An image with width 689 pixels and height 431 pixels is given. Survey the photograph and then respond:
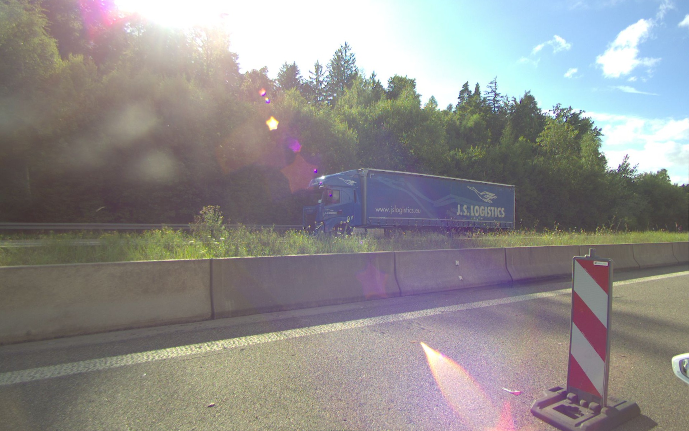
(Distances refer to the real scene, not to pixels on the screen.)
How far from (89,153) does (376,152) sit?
22.1m

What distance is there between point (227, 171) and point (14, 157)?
488 inches

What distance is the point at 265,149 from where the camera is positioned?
90.6 feet

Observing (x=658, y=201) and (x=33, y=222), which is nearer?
(x=33, y=222)

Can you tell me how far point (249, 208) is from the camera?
27.3 metres

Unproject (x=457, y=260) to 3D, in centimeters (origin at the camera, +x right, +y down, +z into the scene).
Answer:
(252, 93, 806)

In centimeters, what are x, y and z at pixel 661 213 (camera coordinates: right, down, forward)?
(5822, -80, 6544)

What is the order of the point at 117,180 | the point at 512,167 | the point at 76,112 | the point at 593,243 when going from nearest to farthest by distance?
the point at 593,243
the point at 76,112
the point at 117,180
the point at 512,167

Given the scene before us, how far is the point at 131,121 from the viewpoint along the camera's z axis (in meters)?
22.0

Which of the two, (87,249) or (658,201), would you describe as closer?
(87,249)

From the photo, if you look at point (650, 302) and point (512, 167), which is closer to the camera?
point (650, 302)

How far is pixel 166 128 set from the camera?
23.0 metres

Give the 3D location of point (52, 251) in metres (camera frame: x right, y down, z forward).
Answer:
(-4.30, 0.47, 5.15)

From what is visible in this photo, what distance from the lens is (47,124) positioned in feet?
64.8

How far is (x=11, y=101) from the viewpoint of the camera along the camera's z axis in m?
19.4

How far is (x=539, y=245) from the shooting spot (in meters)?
9.74

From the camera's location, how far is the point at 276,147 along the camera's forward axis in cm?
2824

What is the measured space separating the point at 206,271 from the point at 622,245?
13.5 meters

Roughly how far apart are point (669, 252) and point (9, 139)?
34748 millimetres

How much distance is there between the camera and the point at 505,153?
4490cm

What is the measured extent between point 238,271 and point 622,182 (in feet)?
266

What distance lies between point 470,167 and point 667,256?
30.4 metres

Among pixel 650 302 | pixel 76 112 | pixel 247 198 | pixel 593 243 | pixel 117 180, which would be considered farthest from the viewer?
pixel 247 198
